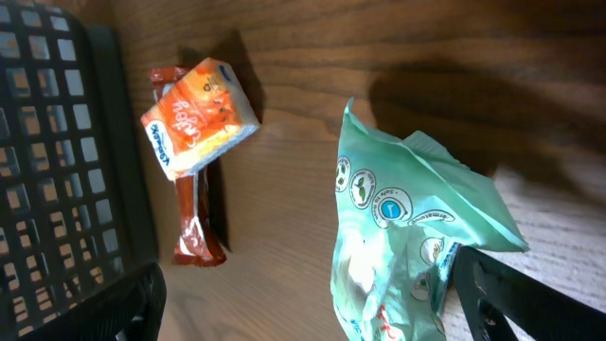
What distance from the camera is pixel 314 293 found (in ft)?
0.664

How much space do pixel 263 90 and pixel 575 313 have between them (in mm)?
177

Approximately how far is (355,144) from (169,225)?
1.013 ft

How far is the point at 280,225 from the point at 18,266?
27.6 centimetres

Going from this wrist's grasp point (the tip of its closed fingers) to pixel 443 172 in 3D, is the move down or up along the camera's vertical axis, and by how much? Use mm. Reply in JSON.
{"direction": "up", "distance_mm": 34}

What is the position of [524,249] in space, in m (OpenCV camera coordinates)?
(0.065, 0.023, 0.089)

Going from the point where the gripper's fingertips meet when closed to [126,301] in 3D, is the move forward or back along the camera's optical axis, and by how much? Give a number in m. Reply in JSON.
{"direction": "back", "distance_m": 0.018}

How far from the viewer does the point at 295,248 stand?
207 millimetres

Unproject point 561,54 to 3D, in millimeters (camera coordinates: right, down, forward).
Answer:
(82, -36, 96)

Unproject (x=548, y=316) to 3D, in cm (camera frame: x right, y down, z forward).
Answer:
(5.0, 3.0, 6.1)

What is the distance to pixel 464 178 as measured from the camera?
0.096m

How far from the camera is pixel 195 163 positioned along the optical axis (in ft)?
0.666

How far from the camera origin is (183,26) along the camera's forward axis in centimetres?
25.1

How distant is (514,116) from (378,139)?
1.89 inches

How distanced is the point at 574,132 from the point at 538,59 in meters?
0.026

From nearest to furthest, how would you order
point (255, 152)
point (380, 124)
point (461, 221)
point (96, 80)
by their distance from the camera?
point (461, 221), point (380, 124), point (255, 152), point (96, 80)

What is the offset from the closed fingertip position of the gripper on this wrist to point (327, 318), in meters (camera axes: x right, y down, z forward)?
(0.018, 0.062, 0.104)

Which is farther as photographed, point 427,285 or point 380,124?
point 380,124

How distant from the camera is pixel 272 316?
245 millimetres

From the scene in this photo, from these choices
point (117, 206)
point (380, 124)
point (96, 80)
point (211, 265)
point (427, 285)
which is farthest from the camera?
point (117, 206)

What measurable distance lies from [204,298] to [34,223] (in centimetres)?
18.4

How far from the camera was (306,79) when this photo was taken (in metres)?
0.171

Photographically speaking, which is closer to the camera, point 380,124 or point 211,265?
point 380,124

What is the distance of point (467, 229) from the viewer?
0.091m

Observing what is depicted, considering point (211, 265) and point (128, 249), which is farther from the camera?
point (128, 249)

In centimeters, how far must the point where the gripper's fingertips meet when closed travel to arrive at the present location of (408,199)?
4.3

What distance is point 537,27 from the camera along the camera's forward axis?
0.098 metres
